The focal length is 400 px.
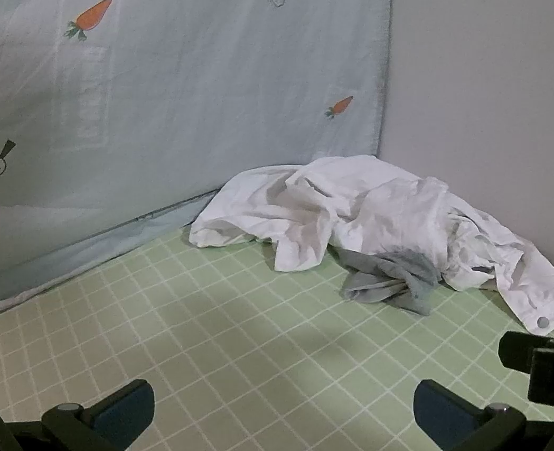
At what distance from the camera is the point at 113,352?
43.7 centimetres

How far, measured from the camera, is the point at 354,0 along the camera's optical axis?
1.968 feet

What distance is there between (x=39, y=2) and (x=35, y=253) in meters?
0.33

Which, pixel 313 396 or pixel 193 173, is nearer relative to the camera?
pixel 313 396

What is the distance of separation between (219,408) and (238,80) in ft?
1.45

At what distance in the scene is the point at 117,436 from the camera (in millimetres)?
100

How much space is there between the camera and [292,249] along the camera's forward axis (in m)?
0.60

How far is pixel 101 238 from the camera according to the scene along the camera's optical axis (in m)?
0.55

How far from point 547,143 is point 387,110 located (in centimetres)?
32.8

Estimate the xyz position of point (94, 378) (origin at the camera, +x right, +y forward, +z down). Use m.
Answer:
(-0.215, 0.402, 0.169)

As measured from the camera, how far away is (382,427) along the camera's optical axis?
0.35 meters

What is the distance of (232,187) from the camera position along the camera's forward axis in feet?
2.10

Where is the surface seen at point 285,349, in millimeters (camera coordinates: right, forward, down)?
(10, 443, 142)

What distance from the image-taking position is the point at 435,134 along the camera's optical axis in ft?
2.31

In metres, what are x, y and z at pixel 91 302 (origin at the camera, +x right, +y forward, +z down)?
(-0.265, 0.514, 0.101)

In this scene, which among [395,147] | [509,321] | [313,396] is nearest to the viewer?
[313,396]

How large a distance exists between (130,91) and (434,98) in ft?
1.70

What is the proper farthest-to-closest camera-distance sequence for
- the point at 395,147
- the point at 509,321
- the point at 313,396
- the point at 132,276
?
the point at 395,147 → the point at 132,276 → the point at 509,321 → the point at 313,396

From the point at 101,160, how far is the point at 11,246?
16.8cm

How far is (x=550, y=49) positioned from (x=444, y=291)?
0.43 metres

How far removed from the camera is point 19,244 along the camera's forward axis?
0.46 meters

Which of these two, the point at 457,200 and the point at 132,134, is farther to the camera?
the point at 457,200
